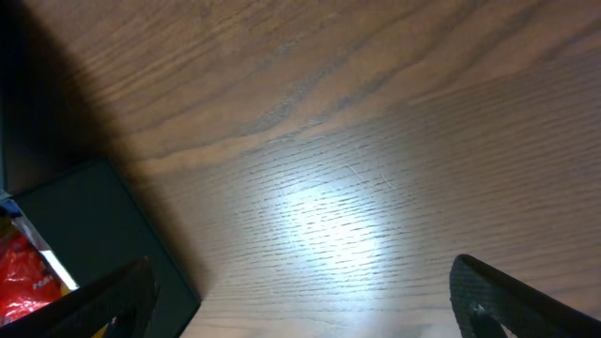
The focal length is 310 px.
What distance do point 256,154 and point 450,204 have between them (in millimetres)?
141

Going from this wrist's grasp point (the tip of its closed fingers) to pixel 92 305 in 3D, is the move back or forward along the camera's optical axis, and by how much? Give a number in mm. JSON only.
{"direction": "back", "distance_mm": 23}

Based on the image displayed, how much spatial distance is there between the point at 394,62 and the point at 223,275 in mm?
241

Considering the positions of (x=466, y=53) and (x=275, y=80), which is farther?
(x=275, y=80)

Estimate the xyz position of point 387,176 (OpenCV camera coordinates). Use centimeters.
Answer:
(6.1, 0.6, 20.9)

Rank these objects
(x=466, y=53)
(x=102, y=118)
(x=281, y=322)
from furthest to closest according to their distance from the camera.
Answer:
(x=281, y=322), (x=102, y=118), (x=466, y=53)

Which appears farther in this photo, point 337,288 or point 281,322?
point 281,322

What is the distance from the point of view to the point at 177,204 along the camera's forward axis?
0.275 m

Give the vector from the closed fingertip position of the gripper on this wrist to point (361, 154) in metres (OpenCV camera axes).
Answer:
(0.043, -0.044, 0.113)

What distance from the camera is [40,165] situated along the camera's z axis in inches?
12.09

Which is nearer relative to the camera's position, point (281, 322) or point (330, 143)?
point (330, 143)

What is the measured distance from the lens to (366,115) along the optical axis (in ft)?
0.645

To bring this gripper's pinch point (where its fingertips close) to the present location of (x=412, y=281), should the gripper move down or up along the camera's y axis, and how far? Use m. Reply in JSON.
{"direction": "down", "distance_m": 0.054}

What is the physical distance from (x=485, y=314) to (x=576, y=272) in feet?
0.623

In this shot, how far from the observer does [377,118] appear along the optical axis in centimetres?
19.6

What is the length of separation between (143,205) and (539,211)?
31.4cm

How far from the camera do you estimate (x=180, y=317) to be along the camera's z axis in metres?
0.294

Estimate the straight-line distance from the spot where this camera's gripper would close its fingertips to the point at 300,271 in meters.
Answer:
0.180

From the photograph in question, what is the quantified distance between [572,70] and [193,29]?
8.80 inches

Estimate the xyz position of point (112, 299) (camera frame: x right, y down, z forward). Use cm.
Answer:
(-4.8, 3.4, 7.8)

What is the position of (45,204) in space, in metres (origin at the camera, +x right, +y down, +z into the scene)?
(-0.182, 0.026, 0.217)

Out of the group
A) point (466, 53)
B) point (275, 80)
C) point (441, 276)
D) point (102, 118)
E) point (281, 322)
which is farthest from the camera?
point (281, 322)

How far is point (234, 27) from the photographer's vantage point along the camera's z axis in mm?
198

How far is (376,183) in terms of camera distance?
8.40 inches

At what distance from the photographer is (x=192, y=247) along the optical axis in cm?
29.2

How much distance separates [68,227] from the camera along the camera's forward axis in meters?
0.226

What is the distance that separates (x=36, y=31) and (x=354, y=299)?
1.121ft
